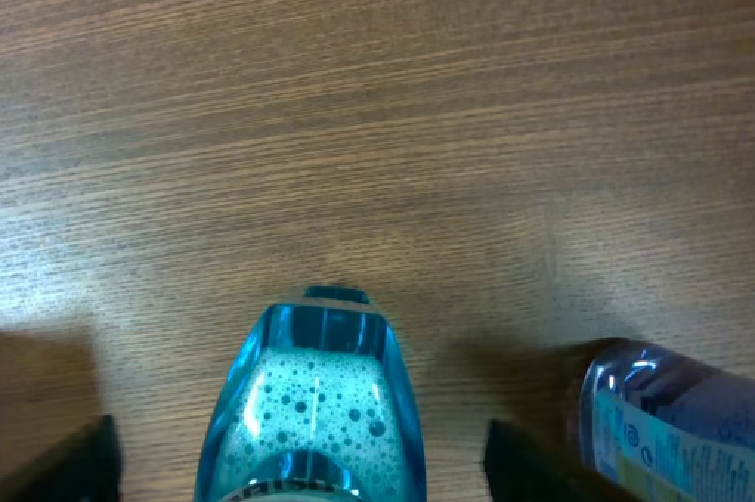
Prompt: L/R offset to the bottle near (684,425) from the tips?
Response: 10.7 centimeters to the right, approximately.

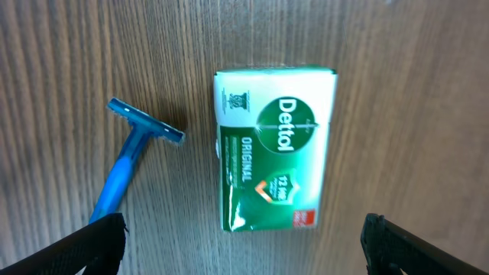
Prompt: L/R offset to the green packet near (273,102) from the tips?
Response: 1.4 centimeters to the right, approximately.

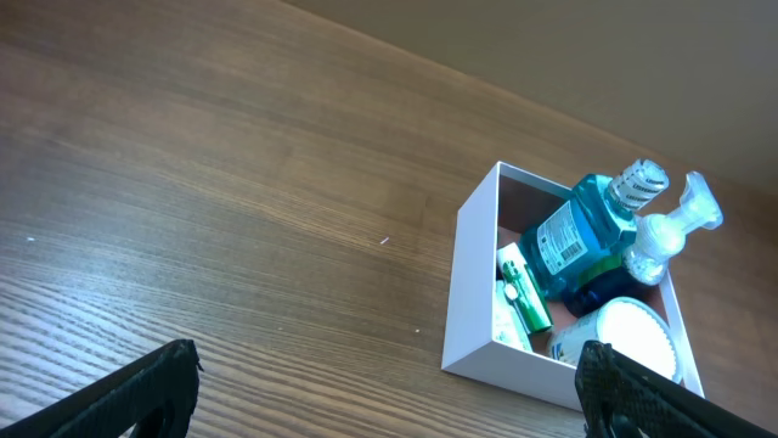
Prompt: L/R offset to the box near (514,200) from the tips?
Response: 13.7 centimeters to the right, approximately.

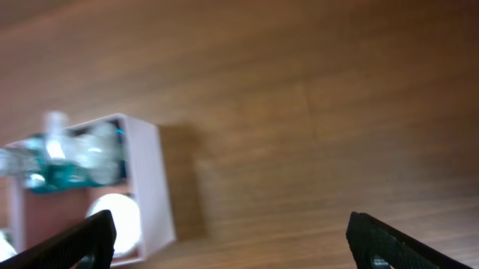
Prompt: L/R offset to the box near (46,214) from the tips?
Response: 30.4 centimeters to the left, approximately.

